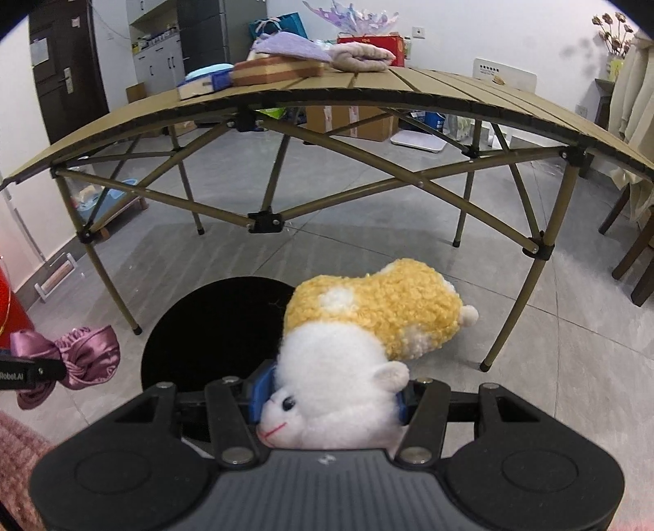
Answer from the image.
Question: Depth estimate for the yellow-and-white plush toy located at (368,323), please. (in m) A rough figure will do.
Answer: 0.13 metres.

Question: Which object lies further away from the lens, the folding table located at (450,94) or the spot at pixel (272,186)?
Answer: The spot at pixel (272,186).

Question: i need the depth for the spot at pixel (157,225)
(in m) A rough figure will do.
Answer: 1.02 metres.

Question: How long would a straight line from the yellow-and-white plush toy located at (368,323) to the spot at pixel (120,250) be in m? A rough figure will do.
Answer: 1.13 metres.

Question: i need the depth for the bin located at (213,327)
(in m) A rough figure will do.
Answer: 0.41 metres.

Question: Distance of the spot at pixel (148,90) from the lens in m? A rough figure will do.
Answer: 2.36 metres.

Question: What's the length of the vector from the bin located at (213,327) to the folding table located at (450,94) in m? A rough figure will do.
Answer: 0.40 metres.

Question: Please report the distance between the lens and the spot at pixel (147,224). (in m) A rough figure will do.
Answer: 1.04 metres.

